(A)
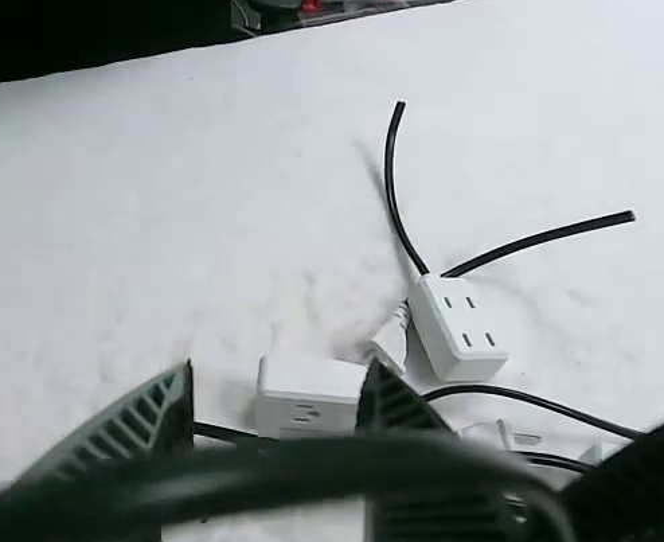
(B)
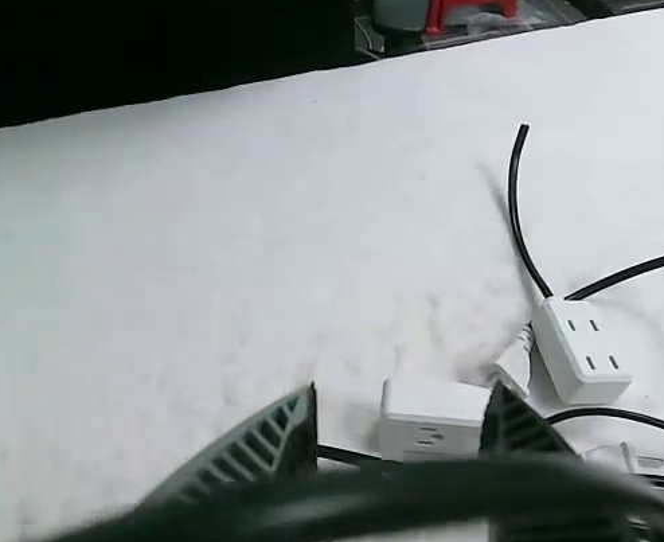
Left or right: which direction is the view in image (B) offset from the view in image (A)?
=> left
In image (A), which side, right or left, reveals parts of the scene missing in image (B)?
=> right
